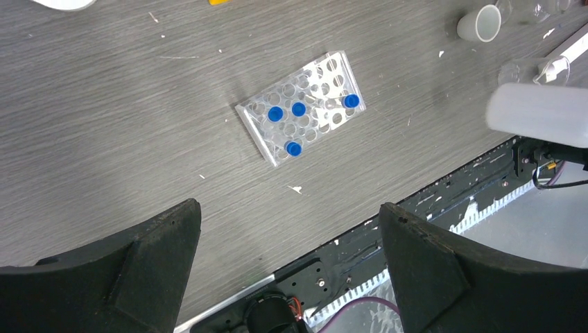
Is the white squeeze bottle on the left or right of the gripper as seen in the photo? I'm going with right.
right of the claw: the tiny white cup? Yes
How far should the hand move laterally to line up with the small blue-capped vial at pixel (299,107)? Approximately 8 millimeters to the right.
